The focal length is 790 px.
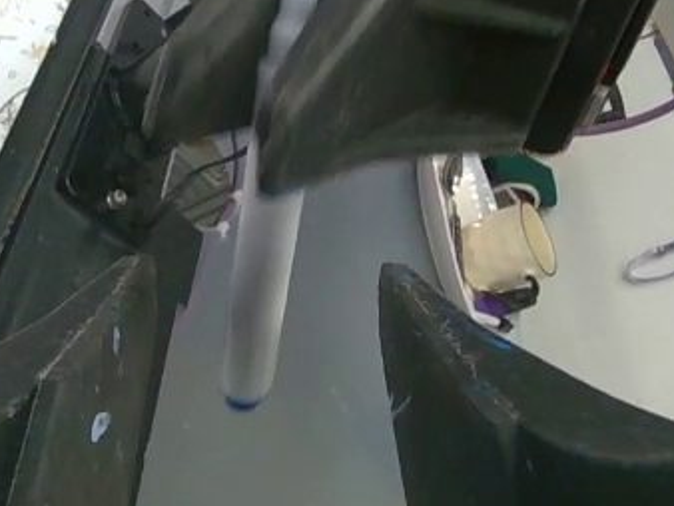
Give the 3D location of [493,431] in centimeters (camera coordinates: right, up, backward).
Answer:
(1.4, -1.6, -7.4)

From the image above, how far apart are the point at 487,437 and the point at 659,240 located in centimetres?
267.7

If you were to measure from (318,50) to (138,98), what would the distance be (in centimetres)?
42.6

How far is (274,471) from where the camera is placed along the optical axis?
527mm

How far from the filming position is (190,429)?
47.2 centimetres

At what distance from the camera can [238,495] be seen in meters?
0.489

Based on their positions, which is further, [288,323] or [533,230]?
[533,230]

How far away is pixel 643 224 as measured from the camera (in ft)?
8.590

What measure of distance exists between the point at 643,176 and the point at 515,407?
283.6cm

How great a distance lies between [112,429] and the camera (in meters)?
0.110

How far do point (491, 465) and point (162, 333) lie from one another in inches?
16.59

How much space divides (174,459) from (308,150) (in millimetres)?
390

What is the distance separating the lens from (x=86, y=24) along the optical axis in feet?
1.687

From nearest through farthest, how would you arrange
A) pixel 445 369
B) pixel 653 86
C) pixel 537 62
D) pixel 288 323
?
pixel 445 369, pixel 537 62, pixel 288 323, pixel 653 86

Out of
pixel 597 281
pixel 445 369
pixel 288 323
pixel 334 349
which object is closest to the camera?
pixel 445 369

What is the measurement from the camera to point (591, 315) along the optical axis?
2527 millimetres

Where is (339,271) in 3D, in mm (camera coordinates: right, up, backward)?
(2, -15, -691)

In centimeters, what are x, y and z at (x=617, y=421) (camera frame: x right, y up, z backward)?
(2.6, -1.5, -7.6)

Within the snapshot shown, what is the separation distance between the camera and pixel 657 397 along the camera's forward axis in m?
2.296

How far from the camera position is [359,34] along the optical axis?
9.5cm

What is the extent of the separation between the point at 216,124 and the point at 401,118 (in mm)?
35

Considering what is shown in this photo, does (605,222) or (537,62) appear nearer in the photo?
(537,62)

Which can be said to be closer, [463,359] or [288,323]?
[463,359]
